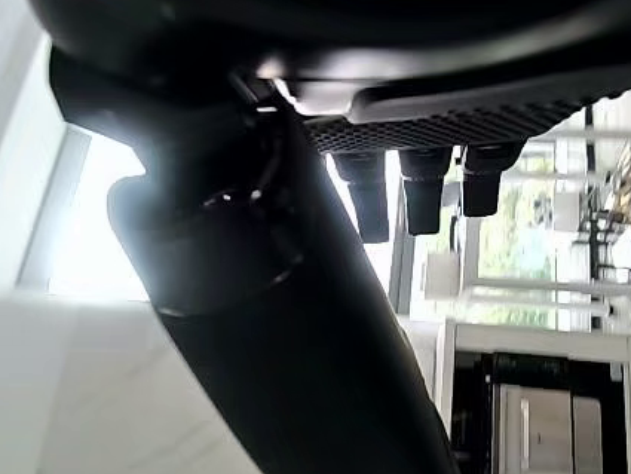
What's the camera's distance to point (266, 69), in centimetres? Answer: 5.6
What's the camera's distance to point (505, 75), in centimetres? Answer: 5.4
What's the camera's distance to point (248, 306), in centimetres? Answer: 6.6
What's the camera's distance to point (455, 122), in centimetres? Answer: 8.7
What's the camera's distance to point (318, 327), in centimetres? Answer: 6.7
What's the camera's distance to point (287, 440), in centimetres? Answer: 7.4
